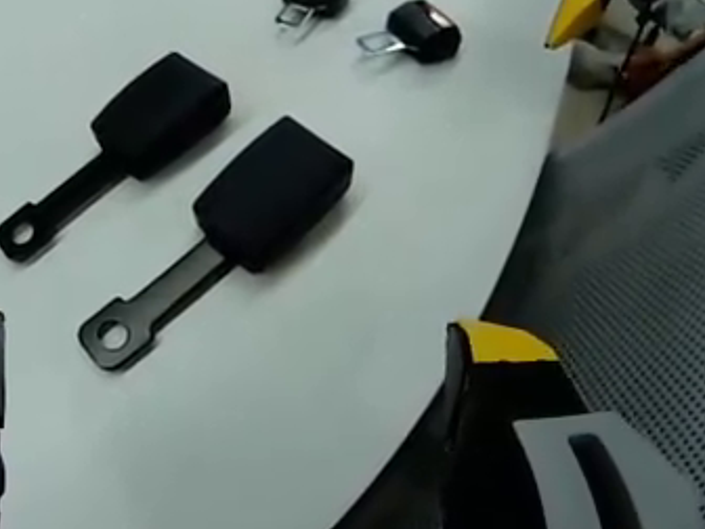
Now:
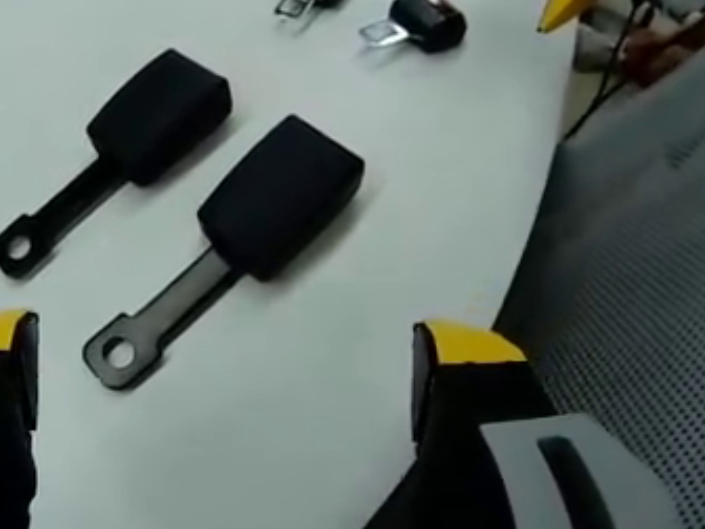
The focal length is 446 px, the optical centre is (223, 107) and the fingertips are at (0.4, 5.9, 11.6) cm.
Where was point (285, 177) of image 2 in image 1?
[277, 175]
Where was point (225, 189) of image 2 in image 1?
[219, 185]
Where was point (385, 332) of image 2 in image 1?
[369, 327]
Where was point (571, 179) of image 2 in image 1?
[559, 187]
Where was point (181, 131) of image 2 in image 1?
[180, 129]
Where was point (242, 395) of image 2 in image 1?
[230, 380]
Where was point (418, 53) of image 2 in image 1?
[413, 63]
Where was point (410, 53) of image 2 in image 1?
[405, 63]
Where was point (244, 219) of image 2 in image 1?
[237, 213]
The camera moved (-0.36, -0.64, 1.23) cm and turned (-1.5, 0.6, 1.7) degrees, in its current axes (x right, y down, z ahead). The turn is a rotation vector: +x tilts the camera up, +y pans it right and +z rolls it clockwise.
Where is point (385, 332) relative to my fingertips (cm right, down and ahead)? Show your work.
In image 1: (369, 327)
Lens distortion: too large to triangulate
Estimated depth ≈ 17.8 cm
Right of the camera ≈ 7.5 cm
Down from the camera ≈ 10.4 cm
From the fingertips = (right, down, depth) − fingertips = (7.5, 10.4, 17.8) − (0.4, 5.9, 11.6) = (7.1, 4.5, 6.2) cm
Between the fingers? no
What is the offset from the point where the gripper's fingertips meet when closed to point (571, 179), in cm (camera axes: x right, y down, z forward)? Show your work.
In image 1: (559, 187)
Lens distortion: too large to triangulate
Estimated depth ≈ 22.5 cm
Right of the camera ≈ 22.9 cm
Down from the camera ≈ 4.7 cm
From the fingertips = (right, down, depth) − fingertips = (22.9, 4.7, 22.5) − (0.4, 5.9, 11.6) = (22.5, -1.2, 10.9) cm
Between the fingers? no
